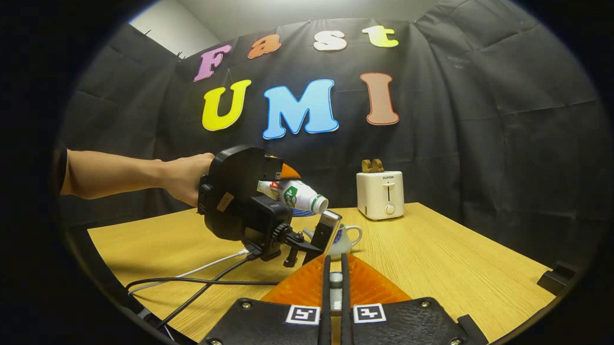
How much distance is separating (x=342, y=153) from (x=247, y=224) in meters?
0.633

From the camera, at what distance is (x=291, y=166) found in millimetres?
821

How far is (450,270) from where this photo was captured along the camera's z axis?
6.59 inches

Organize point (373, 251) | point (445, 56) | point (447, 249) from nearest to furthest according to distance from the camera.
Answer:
point (447, 249), point (373, 251), point (445, 56)

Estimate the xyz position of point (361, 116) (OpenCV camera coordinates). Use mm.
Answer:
(232, -279, 756)

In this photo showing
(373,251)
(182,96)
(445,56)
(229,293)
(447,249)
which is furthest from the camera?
(182,96)

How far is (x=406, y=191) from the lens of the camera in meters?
0.713

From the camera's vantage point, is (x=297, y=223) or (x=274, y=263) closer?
(x=274, y=263)

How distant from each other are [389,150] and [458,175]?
32.2cm

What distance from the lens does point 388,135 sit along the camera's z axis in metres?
0.738

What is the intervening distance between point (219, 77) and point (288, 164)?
781 millimetres

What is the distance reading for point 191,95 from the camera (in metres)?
0.915

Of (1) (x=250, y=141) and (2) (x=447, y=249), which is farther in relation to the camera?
(1) (x=250, y=141)

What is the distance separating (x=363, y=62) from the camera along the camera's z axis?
2.482 feet

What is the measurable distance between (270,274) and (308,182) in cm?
58.7

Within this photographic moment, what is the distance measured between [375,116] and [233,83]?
2.607 feet

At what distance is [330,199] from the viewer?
802mm

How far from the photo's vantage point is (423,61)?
64.4cm

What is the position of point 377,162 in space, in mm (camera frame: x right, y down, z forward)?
(239, -41, 603)

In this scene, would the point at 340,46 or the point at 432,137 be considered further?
the point at 340,46

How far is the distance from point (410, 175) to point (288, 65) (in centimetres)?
87.4

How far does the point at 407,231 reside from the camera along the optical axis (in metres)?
0.383

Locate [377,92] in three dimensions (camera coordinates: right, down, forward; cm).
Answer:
(31.4, -42.5, 74.0)
